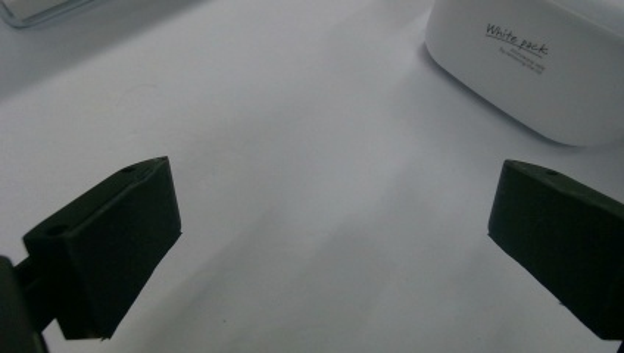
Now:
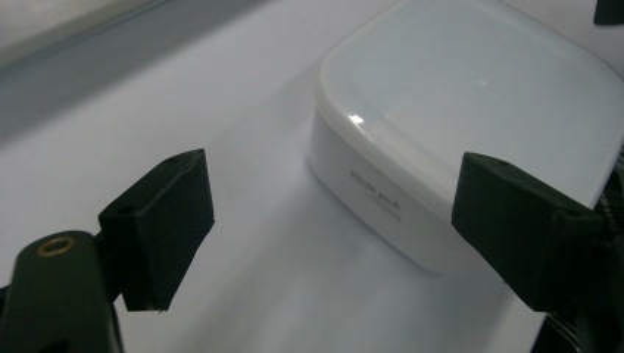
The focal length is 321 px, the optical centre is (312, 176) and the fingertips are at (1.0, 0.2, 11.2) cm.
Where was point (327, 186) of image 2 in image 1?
[444, 67]
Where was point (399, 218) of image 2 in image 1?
[542, 69]
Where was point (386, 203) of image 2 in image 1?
[528, 53]
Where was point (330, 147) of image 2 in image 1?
[459, 9]
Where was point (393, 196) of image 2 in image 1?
[542, 36]
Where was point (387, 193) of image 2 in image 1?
[534, 35]
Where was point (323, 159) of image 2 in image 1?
[445, 32]
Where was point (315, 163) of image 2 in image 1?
[433, 46]
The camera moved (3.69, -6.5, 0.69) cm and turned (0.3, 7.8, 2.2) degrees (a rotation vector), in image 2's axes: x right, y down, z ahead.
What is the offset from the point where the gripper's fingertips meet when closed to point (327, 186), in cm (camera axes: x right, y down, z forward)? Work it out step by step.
Match in image 1: (444, 67)
Lens distortion: small
Without the rotation = (444, 67) rotated by (-0.3, -7.8, -2.2) degrees = (391, 70)
Parallax in y = 70 - 186 = -116 px
Pixels from centre = 70 - 176 = -106 px
Depth = (focal length · move down - pixels from centre · move ahead) / parallax = (321 · (-6.5) - (-106) · 0.69) / (-116) = (-2086.5 - (-73.14)) / (-116) = -2013.36 / (-116) = 17.4 cm
Right of the camera = (x - centre x) · depth / focal length = (327 - 312) · 17.4 / 321 = 0.8 cm
Down from the camera = (y - centre y) · depth / focal length = (186 - 176) · 17.4 / 321 = 0.5 cm
From the fingertips = (right, down, depth) - fingertips = (0.8, 0.5, 17.4) - (1.0, 0.2, 11.2) = (-0.2, 0.3, 6.2) cm
Between the fingers? no
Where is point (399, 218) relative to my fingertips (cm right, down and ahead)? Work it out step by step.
Match in image 1: (542, 69)
Lens distortion: small
Without the rotation = (542, 69) rotated by (-0.3, -7.8, -2.2) degrees = (477, 72)
Parallax in y = 72 - 218 = -146 px
Pixels from centre = 72 - 176 = -104 px
Depth = (focal length · move down - pixels from centre · move ahead) / parallax = (321 · (-6.5) - (-104) · 0.69) / (-146) = (-2086.5 - (-71.76)) / (-146) = -2014.74 / (-146) = 13.8 cm
Right of the camera = (x - centre x) · depth / focal length = (399 - 312) · 13.8 / 321 = 3.7 cm
Down from the camera = (y - centre y) · depth / focal length = (218 - 176) · 13.8 / 321 = 1.8 cm
From the fingertips = (right, down, depth) - fingertips = (3.7, 1.8, 13.8) - (1.0, 0.2, 11.2) = (2.7, 1.6, 2.6) cm
Between the fingers? no
